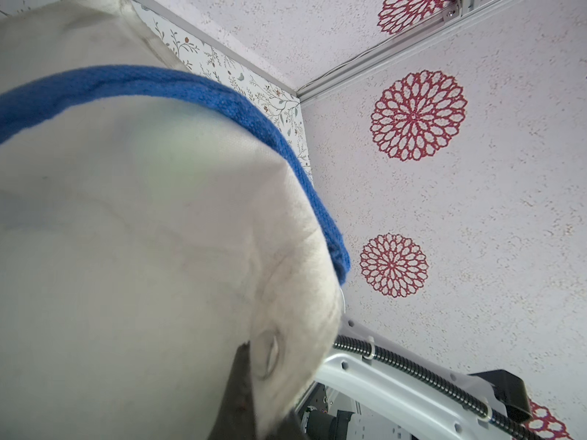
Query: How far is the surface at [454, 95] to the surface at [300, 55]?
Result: around 14.8 inches
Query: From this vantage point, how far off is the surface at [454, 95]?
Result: around 24.8 inches
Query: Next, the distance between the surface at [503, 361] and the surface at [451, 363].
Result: around 4.0 inches
